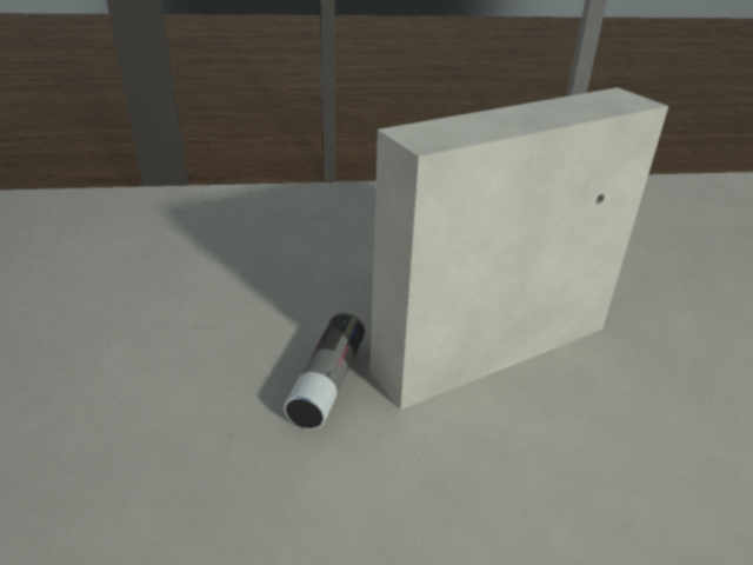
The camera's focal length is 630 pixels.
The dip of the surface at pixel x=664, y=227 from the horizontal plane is 0°.
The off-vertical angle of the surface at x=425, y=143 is 90°.
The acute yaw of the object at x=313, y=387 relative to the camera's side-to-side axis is 75°.
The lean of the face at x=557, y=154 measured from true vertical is 0°.
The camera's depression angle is 34°.
